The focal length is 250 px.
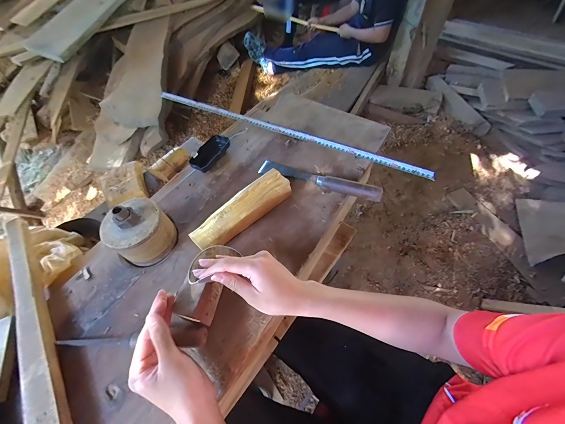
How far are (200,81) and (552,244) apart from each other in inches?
95.66

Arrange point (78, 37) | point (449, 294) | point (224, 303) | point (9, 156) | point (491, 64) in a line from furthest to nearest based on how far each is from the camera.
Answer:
point (491, 64) > point (78, 37) > point (9, 156) > point (449, 294) > point (224, 303)

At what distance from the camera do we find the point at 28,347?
0.375m

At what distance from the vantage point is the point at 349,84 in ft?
5.601

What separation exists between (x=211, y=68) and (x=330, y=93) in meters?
1.067

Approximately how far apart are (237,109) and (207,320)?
1893 millimetres

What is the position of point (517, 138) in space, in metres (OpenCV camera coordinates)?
(1.343, -0.417, 1.434)

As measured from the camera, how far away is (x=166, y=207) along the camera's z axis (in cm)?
53.4

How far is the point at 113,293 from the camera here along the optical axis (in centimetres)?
43.9

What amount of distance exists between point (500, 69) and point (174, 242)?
2387mm

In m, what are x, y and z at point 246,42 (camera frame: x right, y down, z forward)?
(-0.297, -1.388, 2.065)

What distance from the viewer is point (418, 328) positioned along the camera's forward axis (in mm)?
377

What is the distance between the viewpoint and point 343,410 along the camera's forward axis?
0.506 metres

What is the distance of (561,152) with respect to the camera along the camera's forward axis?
135.3 cm

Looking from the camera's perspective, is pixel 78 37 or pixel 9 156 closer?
pixel 9 156

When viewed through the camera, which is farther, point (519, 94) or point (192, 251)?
point (519, 94)

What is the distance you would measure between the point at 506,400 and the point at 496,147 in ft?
5.505

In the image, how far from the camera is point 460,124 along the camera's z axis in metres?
1.594

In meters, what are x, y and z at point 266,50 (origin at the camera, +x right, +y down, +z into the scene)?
(-0.134, -1.337, 2.082)

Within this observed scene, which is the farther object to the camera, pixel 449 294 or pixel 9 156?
pixel 9 156

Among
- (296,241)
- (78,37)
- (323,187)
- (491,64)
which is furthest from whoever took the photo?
(491,64)

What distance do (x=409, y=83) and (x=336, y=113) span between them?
159.4 centimetres

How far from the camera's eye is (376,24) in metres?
1.581
